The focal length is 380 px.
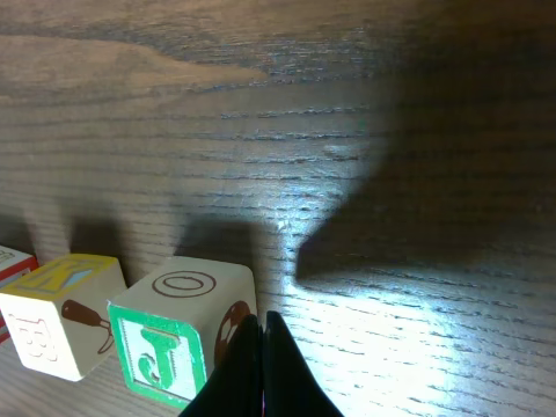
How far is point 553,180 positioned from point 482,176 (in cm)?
1.2

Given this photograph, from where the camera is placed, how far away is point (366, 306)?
0.102 meters

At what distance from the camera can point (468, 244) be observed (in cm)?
8.6

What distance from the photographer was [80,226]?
0.135m

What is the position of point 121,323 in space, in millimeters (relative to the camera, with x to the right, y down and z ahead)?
(-41, 30, 96)

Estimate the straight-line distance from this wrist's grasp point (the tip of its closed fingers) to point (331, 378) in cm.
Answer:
3.4

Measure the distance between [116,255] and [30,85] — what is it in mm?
65

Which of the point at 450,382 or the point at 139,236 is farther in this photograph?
the point at 139,236

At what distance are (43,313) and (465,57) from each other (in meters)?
0.129

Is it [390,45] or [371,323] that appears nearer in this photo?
[390,45]

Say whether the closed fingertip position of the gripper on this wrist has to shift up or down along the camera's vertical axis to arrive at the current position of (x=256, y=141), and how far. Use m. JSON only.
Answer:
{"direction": "up", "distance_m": 0.052}

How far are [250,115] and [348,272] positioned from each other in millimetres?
48

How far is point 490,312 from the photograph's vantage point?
0.090m

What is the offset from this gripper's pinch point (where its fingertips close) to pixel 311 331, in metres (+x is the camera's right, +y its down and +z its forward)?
(0.016, 0.002, 0.017)

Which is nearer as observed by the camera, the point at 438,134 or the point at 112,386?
the point at 438,134

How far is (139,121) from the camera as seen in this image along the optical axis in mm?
109

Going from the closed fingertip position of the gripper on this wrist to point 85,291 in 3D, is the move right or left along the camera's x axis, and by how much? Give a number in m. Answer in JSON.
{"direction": "left", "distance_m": 0.057}

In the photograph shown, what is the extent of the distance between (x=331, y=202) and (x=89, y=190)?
0.085 meters

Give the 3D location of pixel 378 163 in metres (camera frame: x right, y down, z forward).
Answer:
(0.023, -0.010, 0.088)

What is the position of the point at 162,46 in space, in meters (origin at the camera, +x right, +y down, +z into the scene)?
(-0.031, -0.043, 0.098)

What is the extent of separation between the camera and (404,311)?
9.8cm

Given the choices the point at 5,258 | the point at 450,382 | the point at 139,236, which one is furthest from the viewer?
the point at 5,258

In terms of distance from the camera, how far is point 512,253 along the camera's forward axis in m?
0.083

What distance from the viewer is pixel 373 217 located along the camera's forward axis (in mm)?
92

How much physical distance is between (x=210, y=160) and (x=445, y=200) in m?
0.060

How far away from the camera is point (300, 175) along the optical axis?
9.6 cm

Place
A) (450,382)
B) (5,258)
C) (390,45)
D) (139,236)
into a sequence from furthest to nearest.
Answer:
(5,258) → (139,236) → (450,382) → (390,45)
